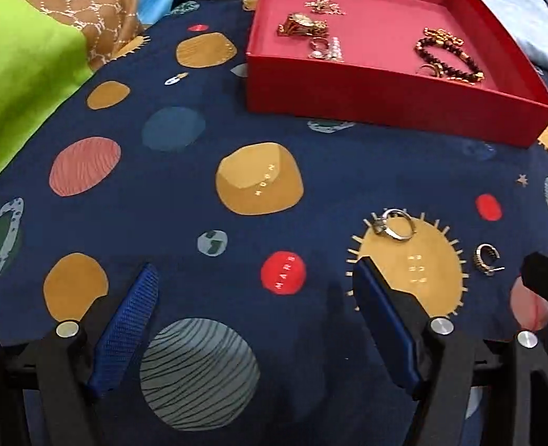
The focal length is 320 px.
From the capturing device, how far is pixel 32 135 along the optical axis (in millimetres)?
185

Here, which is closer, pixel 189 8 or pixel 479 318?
pixel 479 318

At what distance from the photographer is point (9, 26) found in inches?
5.74

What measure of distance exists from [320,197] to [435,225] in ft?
0.222

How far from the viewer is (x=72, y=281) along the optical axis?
0.130 meters

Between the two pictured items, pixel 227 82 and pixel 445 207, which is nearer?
pixel 445 207

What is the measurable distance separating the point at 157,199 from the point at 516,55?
1.044 feet

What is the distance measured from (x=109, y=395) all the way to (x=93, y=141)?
0.154 m

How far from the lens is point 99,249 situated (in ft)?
0.462

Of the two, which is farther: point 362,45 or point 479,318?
point 362,45

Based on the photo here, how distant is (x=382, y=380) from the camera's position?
4.72 inches

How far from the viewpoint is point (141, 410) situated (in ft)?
0.347

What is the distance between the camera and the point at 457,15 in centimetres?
28.5

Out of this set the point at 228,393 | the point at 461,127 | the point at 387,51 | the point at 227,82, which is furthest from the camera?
the point at 387,51

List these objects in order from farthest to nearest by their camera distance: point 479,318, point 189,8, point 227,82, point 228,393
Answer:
point 189,8, point 227,82, point 479,318, point 228,393

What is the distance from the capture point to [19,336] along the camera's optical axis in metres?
0.110

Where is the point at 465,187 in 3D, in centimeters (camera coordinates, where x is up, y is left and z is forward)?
(1.8, -12.3, 18.0)

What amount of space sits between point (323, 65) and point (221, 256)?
117 mm

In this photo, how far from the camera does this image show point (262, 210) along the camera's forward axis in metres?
0.161

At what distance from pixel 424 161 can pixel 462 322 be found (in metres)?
0.104

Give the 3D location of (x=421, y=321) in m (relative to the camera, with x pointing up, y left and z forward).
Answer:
(-0.029, -0.042, 0.083)

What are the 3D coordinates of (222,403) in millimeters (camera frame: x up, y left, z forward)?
(-72, 19, 112)

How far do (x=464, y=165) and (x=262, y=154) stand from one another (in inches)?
5.36
